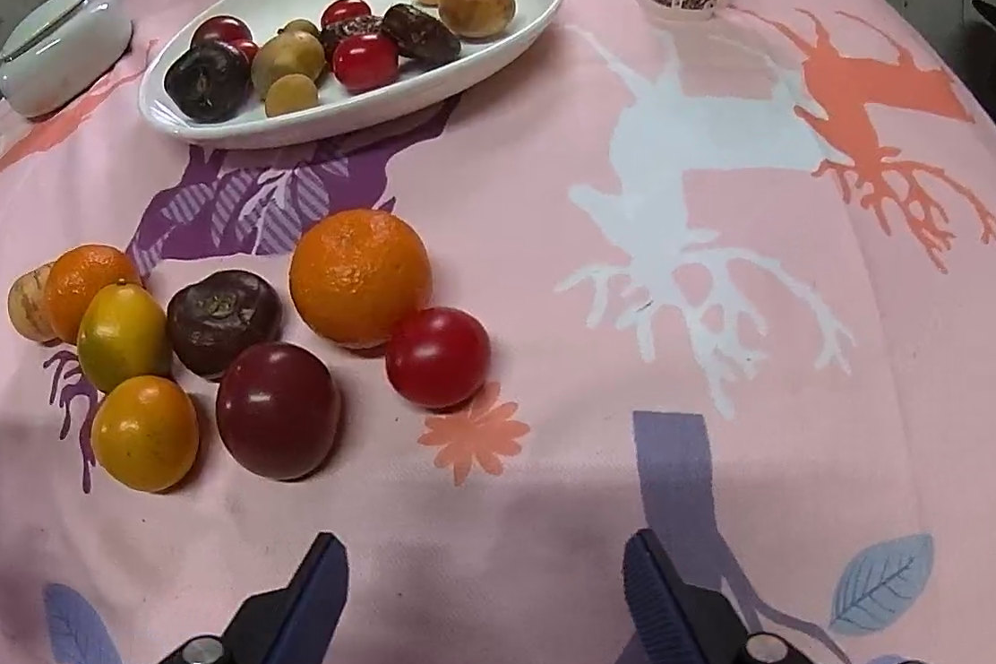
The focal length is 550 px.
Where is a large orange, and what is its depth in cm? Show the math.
Pixel: (362, 267)
Edge pixels: (306, 323), (410, 227)
Size in pixels = √((410 − 306)² + (323 − 227)²) = 142 px
True size ≈ 4.4 cm
Distance from the camera = focal length × true size / size in pixels = 550 × 4.4 / 142 = 17.0 cm
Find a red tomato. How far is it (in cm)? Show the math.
Pixel: (437, 352)
Edge pixels: (385, 358), (489, 358)
Size in pixels = 489 − 385 = 104 px
True size ≈ 3.0 cm
Distance from the camera = focal length × true size / size in pixels = 550 × 3.0 / 104 = 15.9 cm
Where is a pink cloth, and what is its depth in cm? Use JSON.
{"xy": [795, 323], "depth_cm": 17.2}
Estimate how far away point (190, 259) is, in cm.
21.1
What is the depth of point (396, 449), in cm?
16.9
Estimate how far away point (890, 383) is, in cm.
15.9
